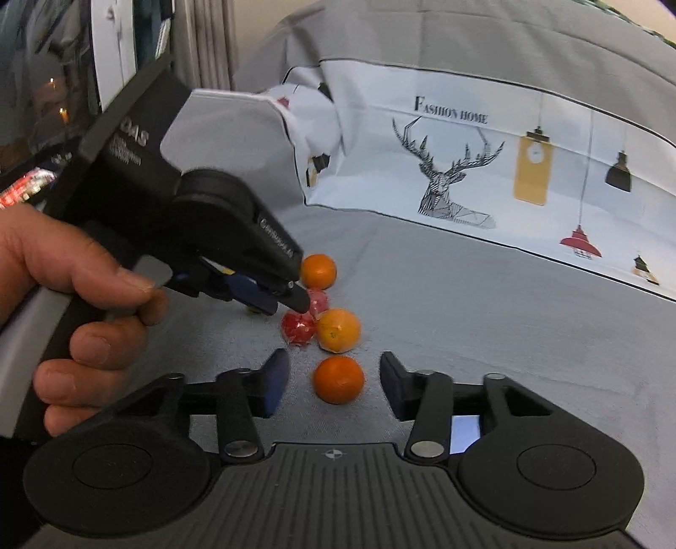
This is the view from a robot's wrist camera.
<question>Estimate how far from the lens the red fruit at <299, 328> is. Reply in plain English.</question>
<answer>The red fruit at <299, 328> is at a depth of 27.3 cm.</answer>
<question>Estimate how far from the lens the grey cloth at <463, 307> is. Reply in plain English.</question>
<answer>The grey cloth at <463, 307> is at a depth of 31.7 cm.</answer>
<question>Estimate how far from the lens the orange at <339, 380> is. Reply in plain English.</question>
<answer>The orange at <339, 380> is at a depth of 23.1 cm.</answer>
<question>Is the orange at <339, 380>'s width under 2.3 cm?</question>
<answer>no</answer>
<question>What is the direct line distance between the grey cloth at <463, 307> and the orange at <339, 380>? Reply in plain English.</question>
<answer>Going straight from the grey cloth at <463, 307> to the orange at <339, 380> covers 16.6 cm.</answer>
